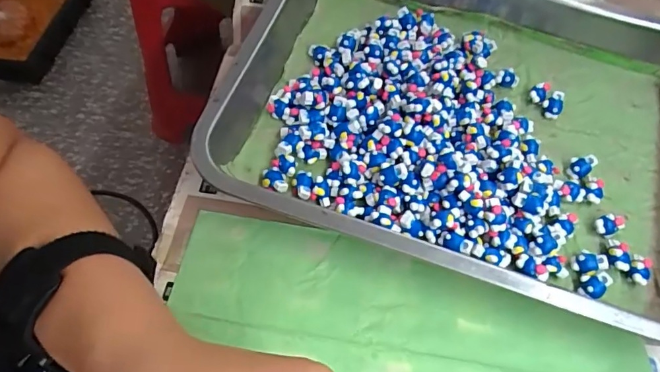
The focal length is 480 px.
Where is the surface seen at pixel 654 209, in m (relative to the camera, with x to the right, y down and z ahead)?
(0.239, 0.017, 0.352)

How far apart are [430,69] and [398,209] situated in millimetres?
118

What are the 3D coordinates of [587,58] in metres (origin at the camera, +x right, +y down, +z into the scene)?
(0.224, -0.111, 0.414)

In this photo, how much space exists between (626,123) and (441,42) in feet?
0.535

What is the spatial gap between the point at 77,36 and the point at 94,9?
13.7 centimetres

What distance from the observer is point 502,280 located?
28.0 cm

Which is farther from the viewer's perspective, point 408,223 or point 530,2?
point 530,2

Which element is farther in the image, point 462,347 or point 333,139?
point 333,139

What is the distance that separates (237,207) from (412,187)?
4.89 inches

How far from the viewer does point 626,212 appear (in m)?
0.353

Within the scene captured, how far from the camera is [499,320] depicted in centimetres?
30.9

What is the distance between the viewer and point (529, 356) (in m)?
0.298

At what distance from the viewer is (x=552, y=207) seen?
13.34 inches

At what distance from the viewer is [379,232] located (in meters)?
0.292

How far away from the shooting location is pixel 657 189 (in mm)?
356

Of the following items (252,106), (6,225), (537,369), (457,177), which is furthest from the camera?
(252,106)

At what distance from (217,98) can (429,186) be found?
16.2 centimetres

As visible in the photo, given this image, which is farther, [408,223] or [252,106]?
[252,106]

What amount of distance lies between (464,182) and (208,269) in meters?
0.181

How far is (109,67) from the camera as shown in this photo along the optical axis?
163.7 centimetres

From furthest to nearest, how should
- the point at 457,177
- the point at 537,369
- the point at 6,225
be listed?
the point at 457,177
the point at 537,369
the point at 6,225

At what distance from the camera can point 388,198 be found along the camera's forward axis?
0.328 m

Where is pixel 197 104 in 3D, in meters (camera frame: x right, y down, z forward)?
(-0.363, -0.222, 1.319)
